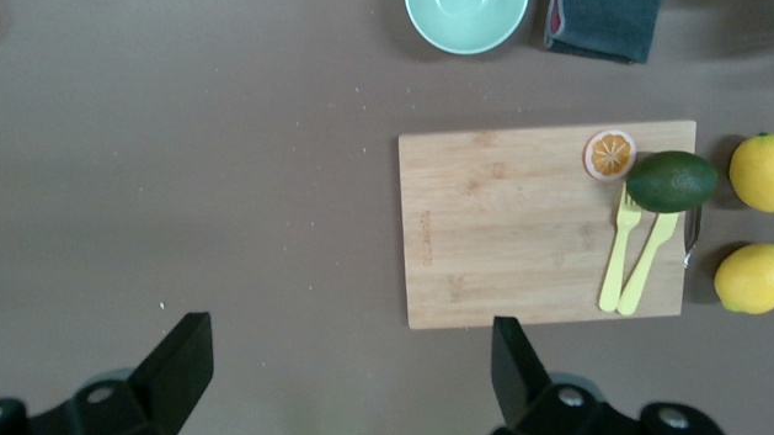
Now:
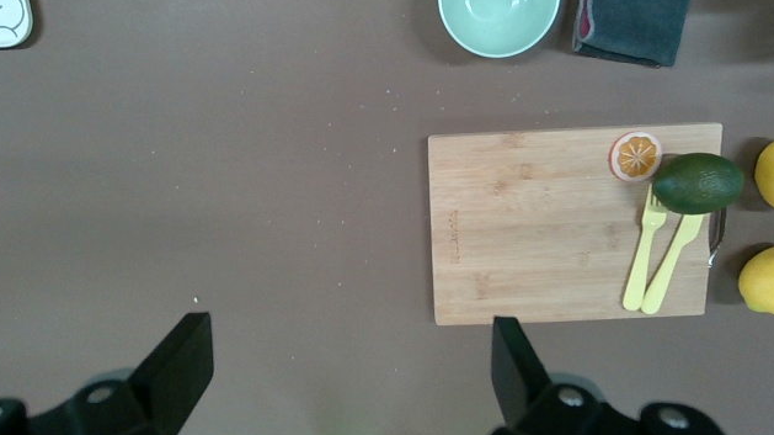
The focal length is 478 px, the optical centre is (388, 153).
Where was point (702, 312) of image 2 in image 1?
[678, 312]
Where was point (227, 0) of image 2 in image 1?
out of view
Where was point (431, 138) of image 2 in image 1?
[401, 137]
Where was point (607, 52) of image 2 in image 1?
[579, 48]
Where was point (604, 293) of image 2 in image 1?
[580, 294]
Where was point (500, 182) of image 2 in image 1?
[472, 182]
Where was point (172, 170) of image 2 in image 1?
[136, 172]
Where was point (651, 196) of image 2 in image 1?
[625, 195]
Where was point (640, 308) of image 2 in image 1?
[616, 309]
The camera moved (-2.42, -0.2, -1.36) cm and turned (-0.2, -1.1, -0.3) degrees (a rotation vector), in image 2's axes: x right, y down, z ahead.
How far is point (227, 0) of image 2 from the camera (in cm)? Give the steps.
Same point in image 1: out of view, so can't triangulate
Depth by eye ≈ 52.9 cm
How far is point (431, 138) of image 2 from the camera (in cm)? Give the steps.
Same point in image 1: (401, 137)
Lens distortion: small
With the camera's turn undone = (401, 137) rotated by (0.2, 1.1, 0.3) degrees = (410, 135)
Disparity in x = 410 - 431 = -21 px
Pixels from centre = 410 - 388 = 22 px
Depth = (focal length * move right - pixels from centre * move ahead) / disparity = (478 * (-2.42) - 22 * (-1.36)) / (-21) = (-1156.76 - (-29.92)) / (-21) = -1126.84 / (-21) = 53.7 cm
